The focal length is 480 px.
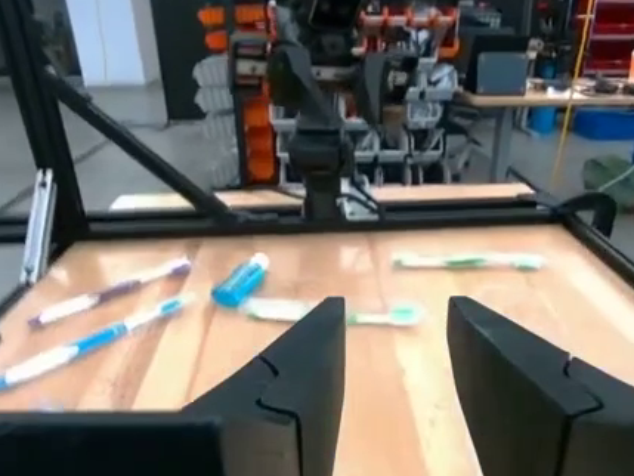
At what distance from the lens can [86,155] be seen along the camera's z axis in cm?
369.5

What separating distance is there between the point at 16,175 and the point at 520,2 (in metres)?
4.440

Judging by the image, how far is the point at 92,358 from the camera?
0.472m

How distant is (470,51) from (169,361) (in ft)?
6.784

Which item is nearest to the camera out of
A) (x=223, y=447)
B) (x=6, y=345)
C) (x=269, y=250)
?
(x=223, y=447)

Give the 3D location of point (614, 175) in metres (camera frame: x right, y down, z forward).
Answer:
(1.797, -0.380, 2.744)

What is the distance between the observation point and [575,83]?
2.279 meters

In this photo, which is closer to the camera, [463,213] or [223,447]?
[223,447]

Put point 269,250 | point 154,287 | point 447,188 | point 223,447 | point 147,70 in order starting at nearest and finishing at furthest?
point 223,447, point 154,287, point 269,250, point 447,188, point 147,70

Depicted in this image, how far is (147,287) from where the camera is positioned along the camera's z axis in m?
0.588

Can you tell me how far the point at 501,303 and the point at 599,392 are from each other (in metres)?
0.500

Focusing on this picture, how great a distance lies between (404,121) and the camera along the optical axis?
7.184ft

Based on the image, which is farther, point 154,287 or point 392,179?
point 392,179

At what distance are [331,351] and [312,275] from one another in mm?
522

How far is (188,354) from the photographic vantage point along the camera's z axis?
1.550ft

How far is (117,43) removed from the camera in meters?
4.941

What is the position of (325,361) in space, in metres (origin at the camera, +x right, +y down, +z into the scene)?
(0.001, 0.019, 0.074)

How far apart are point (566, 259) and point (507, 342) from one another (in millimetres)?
610

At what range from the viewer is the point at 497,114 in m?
2.464

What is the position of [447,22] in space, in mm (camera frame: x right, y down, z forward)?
(565, -932, 2011)

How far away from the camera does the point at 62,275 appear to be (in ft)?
2.025

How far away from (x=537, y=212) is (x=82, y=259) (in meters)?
0.655
